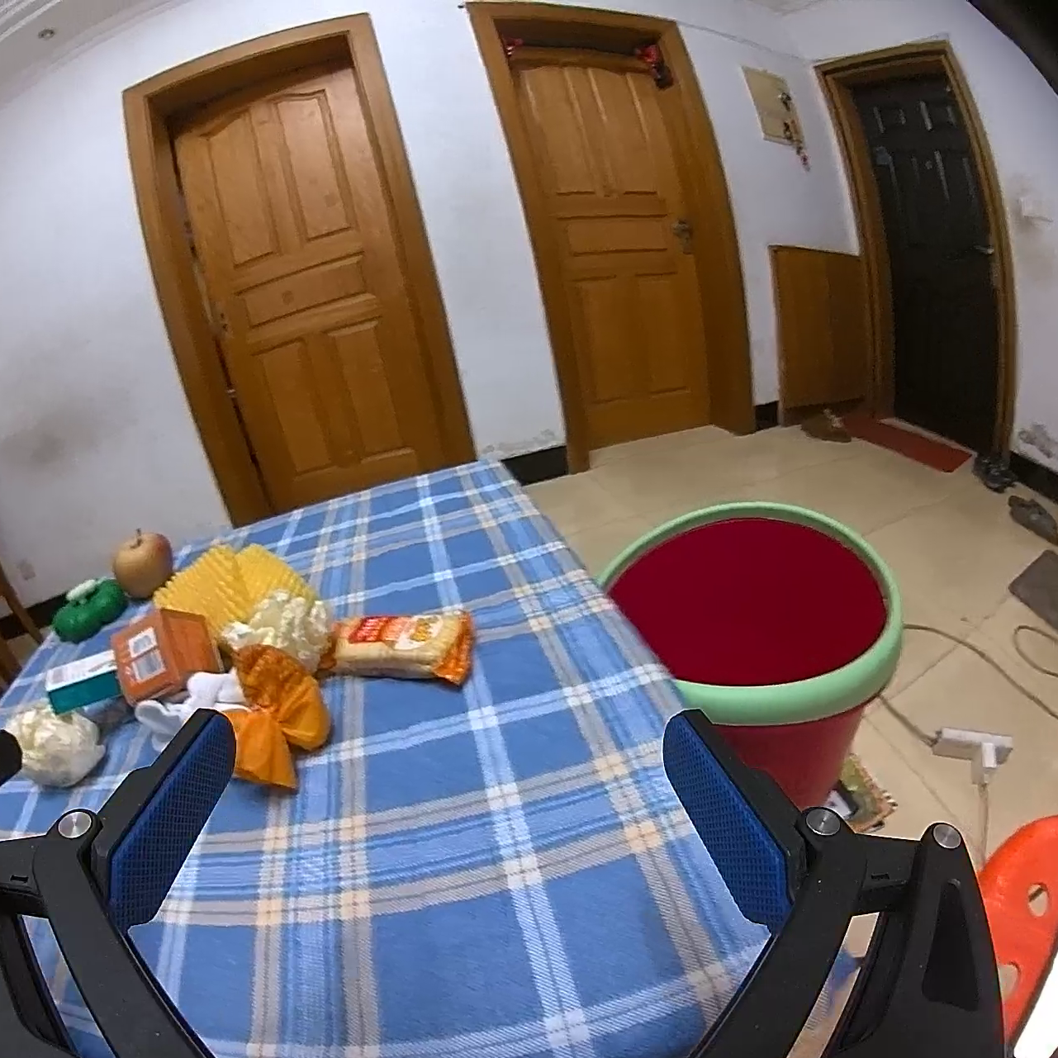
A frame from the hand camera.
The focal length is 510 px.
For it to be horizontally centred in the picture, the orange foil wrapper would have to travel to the right.
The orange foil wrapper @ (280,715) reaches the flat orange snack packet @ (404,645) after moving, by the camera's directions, 0.057 meters to the right, 0.029 meters up and 0.045 meters forward.
